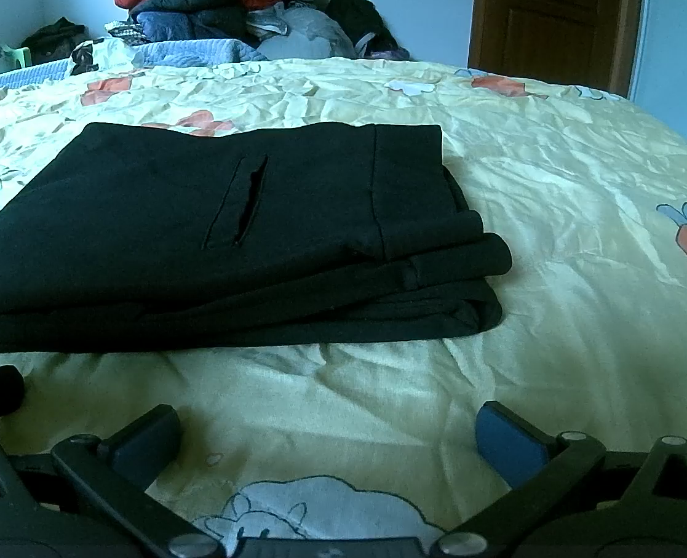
Would you say point 205,171 sits under 10 centimetres away from the camera?
=> No
How far is point 146,355 from where the picture was taken? Round it. Write numbers in words.
=> Seventeen centimetres
is the camera less than 400 centimetres away from point 375,21
=> Yes
Could you estimate how far point 214,194 is from the camera? Round it. Write numbers in words.
=> Twenty-two centimetres
Estimate depth: point 88,181. Round it. Write numbers in words.
=> Twenty-four centimetres
Where along the depth axis is point 133,243, counting from the camera? Round it. Write numbers in words.
=> Nineteen centimetres
how far away is point 160,115 from the camera in this shot
Round it. Write numbers in words.
=> Forty-four centimetres
What distance is there between point 214,194 and point 146,355? Round it. Write numbers in words.
=> Nine centimetres
